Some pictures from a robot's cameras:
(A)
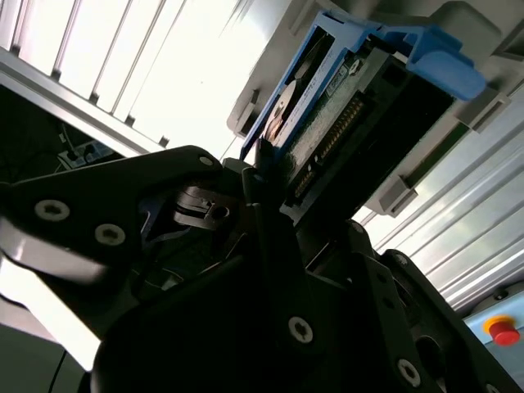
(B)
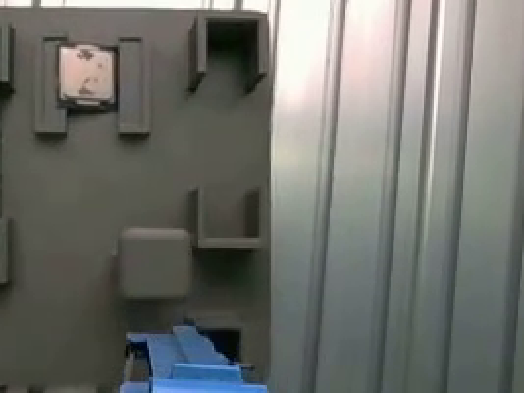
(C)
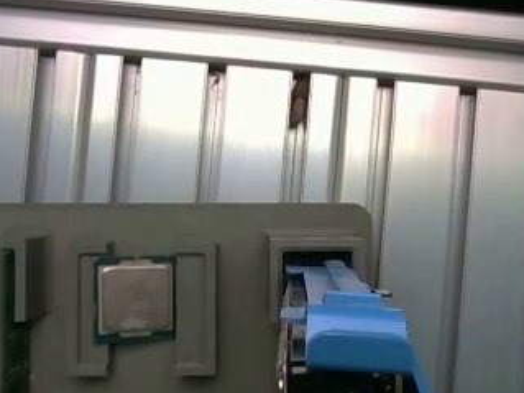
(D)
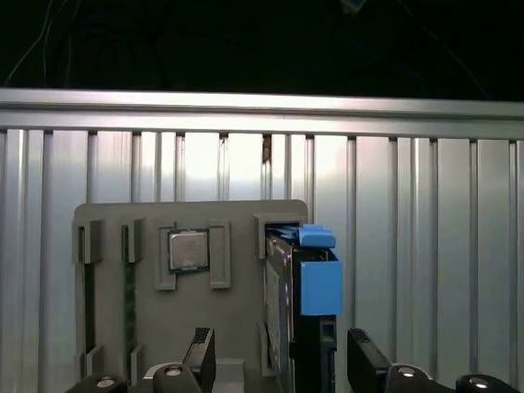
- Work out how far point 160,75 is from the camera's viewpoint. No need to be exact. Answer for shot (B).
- 45 centimeters
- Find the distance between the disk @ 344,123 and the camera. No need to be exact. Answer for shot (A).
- 12 centimeters
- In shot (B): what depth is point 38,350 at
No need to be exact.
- 42 centimeters
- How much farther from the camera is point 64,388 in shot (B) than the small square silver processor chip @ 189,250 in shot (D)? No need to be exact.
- 11 centimeters
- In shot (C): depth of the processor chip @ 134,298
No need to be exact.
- 29 centimeters
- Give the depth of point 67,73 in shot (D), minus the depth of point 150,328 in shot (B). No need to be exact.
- 62 centimeters
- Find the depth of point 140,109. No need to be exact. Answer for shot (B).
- 44 centimeters
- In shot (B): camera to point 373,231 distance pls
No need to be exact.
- 48 centimeters
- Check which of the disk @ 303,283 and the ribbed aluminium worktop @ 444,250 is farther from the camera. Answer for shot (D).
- The ribbed aluminium worktop
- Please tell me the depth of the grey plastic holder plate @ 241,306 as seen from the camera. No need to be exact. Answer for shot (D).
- 32 centimeters
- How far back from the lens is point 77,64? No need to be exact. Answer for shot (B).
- 43 centimeters
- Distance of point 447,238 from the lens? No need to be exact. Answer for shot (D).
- 35 centimeters
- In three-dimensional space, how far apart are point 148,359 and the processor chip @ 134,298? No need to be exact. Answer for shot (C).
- 3 centimeters
